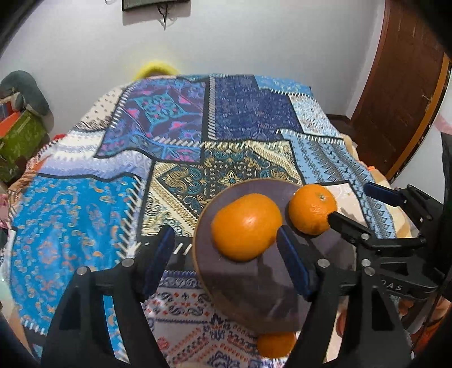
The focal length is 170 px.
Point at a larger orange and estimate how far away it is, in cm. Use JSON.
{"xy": [243, 229], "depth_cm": 13.2}
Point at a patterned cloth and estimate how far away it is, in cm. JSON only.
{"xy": [157, 146], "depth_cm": 26.4}
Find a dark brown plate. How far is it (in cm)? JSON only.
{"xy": [256, 294], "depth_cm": 13.9}
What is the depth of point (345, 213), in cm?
22.0
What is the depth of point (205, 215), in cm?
18.6
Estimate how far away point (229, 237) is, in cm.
13.4
